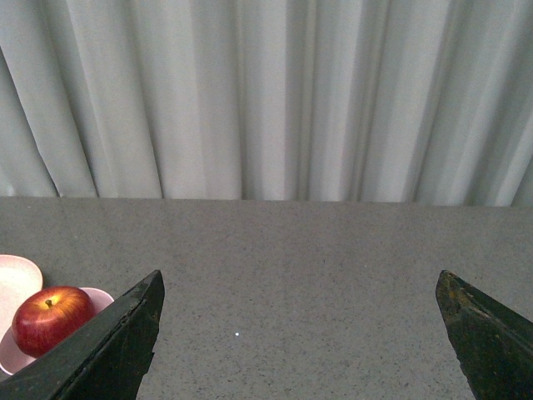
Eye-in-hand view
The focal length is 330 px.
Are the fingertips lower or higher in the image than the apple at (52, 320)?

Higher

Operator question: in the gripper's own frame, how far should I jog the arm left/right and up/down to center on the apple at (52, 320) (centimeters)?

23 cm to the left, then 21 cm down

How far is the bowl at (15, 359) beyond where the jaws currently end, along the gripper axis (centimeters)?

15 cm

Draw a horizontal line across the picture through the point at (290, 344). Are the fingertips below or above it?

Above

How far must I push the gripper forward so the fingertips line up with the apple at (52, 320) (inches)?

6 in

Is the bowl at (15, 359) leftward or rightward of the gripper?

Left

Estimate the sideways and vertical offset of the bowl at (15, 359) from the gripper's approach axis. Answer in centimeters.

29 cm to the left, then 26 cm down

